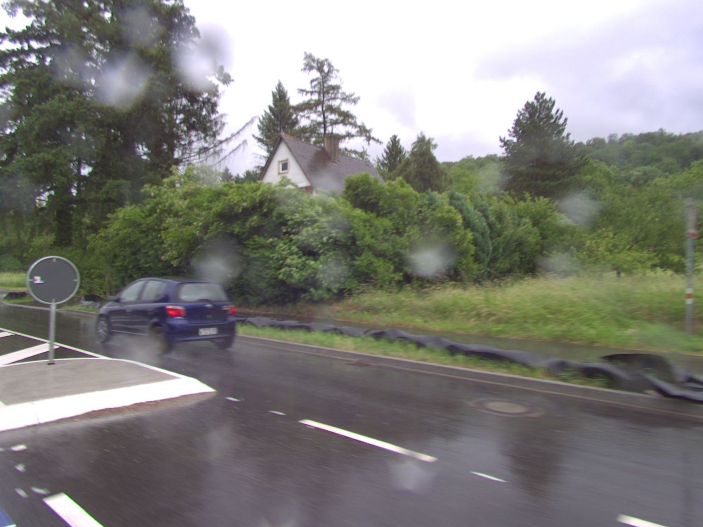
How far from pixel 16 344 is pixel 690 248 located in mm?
30320

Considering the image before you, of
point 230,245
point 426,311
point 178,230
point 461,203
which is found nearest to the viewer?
point 426,311

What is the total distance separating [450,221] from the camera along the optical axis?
1654cm

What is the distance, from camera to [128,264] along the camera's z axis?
20.2m

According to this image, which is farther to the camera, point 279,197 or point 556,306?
point 279,197

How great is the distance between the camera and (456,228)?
16.7m

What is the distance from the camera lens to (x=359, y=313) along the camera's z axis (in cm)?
1348

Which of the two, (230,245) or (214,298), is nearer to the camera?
(214,298)

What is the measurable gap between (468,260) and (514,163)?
46878 mm

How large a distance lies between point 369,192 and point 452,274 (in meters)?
4.32

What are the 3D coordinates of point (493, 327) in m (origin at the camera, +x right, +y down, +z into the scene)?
(3.33, 1.47, 10.96)

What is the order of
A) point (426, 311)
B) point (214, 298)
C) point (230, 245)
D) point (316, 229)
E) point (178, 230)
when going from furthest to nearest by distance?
1. point (178, 230)
2. point (230, 245)
3. point (316, 229)
4. point (426, 311)
5. point (214, 298)

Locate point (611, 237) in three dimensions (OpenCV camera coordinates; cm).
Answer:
(1392, -136, 2520)

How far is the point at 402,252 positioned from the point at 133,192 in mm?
19811

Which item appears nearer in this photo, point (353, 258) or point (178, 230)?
point (353, 258)

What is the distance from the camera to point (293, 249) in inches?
562

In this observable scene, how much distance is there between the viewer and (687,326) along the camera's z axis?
974cm

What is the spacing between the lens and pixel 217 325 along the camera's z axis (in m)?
7.66

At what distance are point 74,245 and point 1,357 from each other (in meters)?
27.3

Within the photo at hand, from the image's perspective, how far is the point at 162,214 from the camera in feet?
59.4

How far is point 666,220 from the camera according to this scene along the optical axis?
27.9 meters

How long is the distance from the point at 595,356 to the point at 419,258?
23.7 ft

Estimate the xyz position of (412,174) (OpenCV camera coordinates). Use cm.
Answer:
(795, -1144, 6071)
